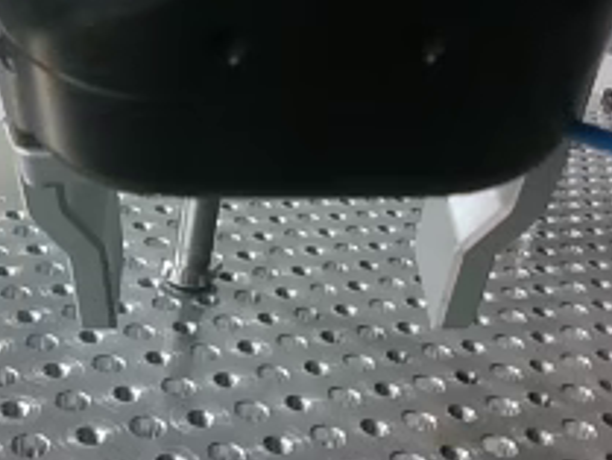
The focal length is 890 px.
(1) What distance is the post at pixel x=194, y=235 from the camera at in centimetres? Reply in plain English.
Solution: Looking through the camera, the post at pixel x=194, y=235 is about 27.3 centimeters away.
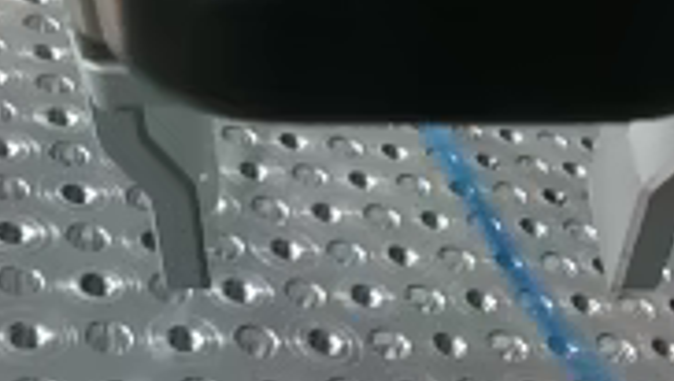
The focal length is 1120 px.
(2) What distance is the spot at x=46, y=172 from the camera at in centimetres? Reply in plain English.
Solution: Looking through the camera, the spot at x=46, y=172 is about 23.4 centimeters away.
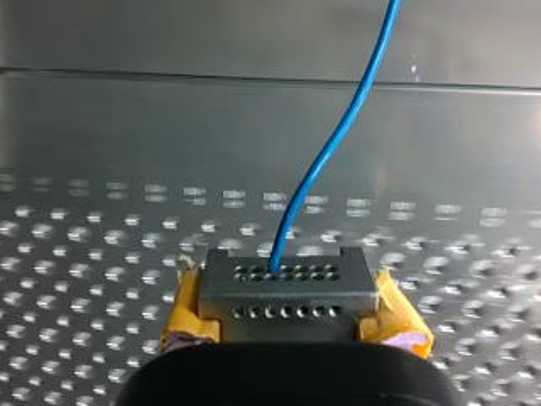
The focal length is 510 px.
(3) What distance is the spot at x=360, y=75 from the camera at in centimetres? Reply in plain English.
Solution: Looking through the camera, the spot at x=360, y=75 is about 22.4 centimeters away.
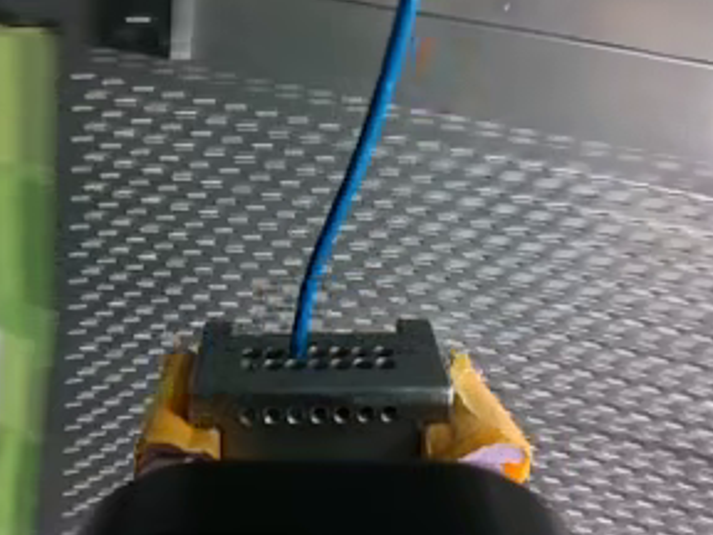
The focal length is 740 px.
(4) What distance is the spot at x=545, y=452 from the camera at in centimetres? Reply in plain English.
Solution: Looking through the camera, the spot at x=545, y=452 is about 50.1 centimeters away.
